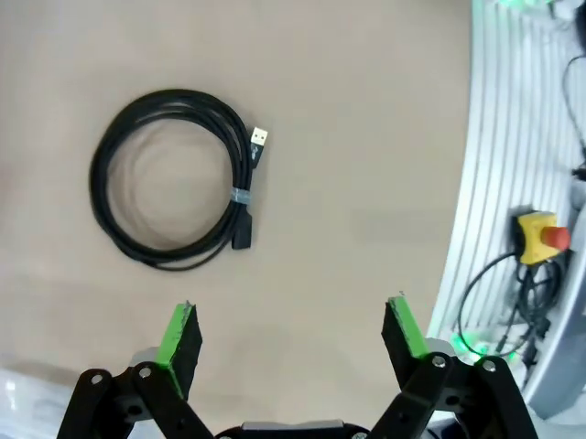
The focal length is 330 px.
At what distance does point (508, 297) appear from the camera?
541 mm

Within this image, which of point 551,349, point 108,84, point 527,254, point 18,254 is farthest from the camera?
point 551,349

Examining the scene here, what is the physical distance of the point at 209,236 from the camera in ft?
0.916

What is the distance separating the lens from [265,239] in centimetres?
29.8

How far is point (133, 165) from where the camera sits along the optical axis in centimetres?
26.8

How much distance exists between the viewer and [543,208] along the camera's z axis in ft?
1.652

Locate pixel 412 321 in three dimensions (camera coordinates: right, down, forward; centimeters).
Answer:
(4.6, 3.7, 11.7)

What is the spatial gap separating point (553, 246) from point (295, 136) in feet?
1.492

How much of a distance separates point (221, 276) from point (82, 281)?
14.7 cm

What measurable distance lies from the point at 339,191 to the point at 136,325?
0.242 meters

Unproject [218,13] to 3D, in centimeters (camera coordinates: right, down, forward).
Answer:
(-6.5, -18.6, 24.5)

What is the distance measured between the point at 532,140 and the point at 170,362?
24.60 inches

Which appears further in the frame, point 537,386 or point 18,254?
point 537,386

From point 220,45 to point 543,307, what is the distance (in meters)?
0.730

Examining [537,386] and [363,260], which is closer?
[363,260]

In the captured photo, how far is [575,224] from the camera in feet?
1.697

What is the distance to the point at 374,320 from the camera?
334 millimetres

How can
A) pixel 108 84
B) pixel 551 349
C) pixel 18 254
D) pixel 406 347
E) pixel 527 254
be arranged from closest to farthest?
pixel 406 347
pixel 108 84
pixel 18 254
pixel 527 254
pixel 551 349

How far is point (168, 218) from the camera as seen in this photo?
0.929 feet

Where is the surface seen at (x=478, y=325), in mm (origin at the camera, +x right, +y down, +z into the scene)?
(355, 191, 545)

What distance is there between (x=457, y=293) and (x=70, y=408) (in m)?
0.572

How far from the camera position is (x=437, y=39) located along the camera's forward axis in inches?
10.63

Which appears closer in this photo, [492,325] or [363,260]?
[363,260]
